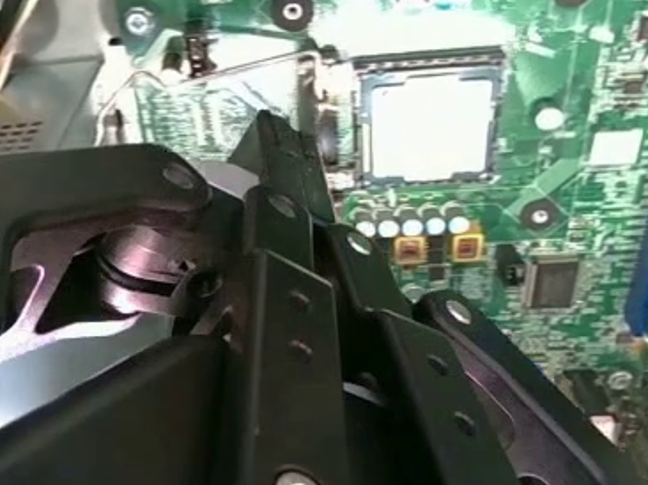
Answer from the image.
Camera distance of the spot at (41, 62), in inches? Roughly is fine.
8 in
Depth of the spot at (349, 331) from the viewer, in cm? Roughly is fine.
11 cm
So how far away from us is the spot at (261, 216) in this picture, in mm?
115 mm
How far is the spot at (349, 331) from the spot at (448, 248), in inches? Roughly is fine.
5 in
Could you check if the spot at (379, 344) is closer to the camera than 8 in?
Yes
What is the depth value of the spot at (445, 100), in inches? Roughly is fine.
8 in
